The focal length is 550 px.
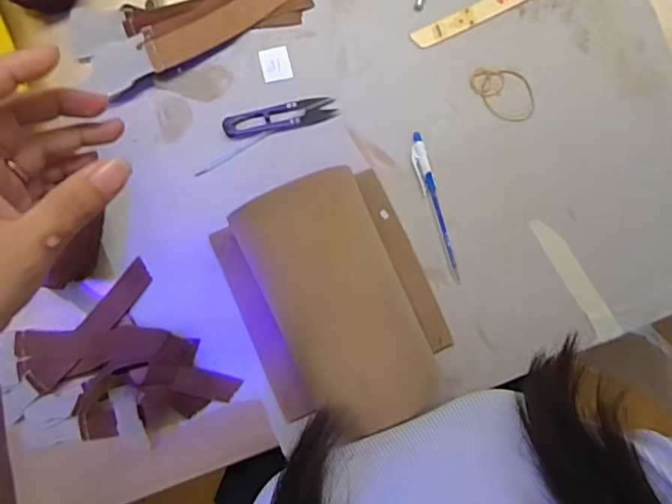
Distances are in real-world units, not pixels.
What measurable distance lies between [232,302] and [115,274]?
115 mm

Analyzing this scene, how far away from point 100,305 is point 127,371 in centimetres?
6.8

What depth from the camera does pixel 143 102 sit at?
0.497 m

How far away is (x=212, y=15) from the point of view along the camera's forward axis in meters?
0.485

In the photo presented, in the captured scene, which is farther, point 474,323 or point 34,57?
point 474,323

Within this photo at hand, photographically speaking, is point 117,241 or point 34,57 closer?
point 34,57

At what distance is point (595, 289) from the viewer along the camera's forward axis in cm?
49.2

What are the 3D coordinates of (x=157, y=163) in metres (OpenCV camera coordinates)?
(-0.164, -0.081, 0.502)

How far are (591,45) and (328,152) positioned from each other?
251mm

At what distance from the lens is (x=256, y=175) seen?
1.635 ft

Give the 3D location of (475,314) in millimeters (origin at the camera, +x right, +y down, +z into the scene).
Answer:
(128, 57, 503)

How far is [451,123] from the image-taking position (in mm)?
494

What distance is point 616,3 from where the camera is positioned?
0.485 meters

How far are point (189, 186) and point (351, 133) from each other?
0.508ft

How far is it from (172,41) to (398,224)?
10.02 inches

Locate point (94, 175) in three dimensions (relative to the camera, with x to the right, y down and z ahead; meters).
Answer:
(-0.107, -0.034, 0.244)

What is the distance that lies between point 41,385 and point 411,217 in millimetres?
369

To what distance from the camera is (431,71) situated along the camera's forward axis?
49.4 centimetres

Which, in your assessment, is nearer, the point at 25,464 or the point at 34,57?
the point at 34,57

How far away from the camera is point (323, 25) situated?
1.626 feet

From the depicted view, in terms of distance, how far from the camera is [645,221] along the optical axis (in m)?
0.487
